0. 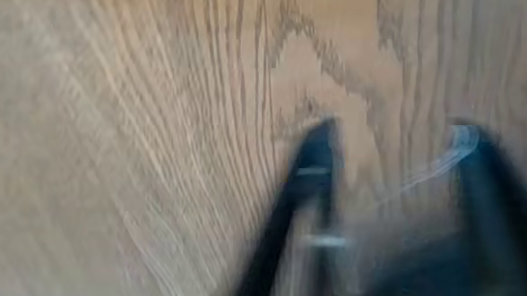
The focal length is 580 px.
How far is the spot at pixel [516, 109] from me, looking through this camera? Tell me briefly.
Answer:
45.2 cm.
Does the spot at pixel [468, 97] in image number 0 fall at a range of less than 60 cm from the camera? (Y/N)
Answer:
Y
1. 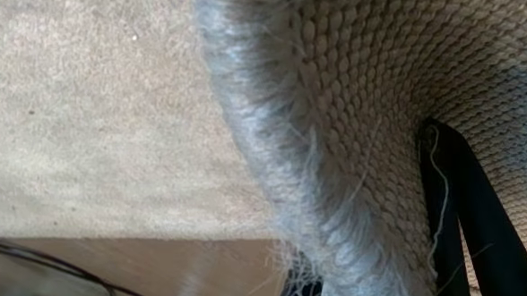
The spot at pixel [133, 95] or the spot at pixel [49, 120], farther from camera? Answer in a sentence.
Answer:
That would be the spot at pixel [49, 120].
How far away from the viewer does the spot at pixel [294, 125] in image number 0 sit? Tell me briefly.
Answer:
Roughly 47.0 cm from the viewpoint.
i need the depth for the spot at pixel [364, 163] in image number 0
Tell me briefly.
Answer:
Around 50.4 cm.
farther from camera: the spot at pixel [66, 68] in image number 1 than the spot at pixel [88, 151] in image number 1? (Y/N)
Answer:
N
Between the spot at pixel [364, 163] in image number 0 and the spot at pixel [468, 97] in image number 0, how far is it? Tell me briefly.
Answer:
approx 10.9 cm
